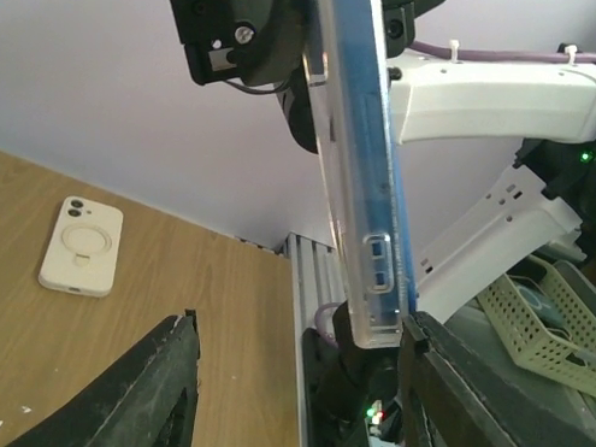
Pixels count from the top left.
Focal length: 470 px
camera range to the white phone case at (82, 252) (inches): 21.3
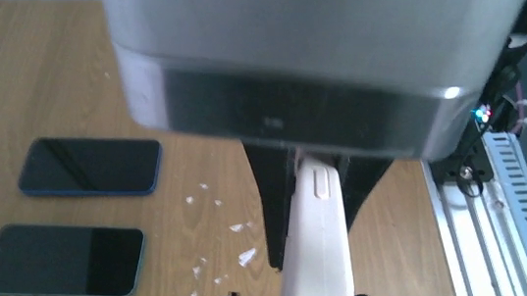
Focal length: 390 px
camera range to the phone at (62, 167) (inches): 16.8
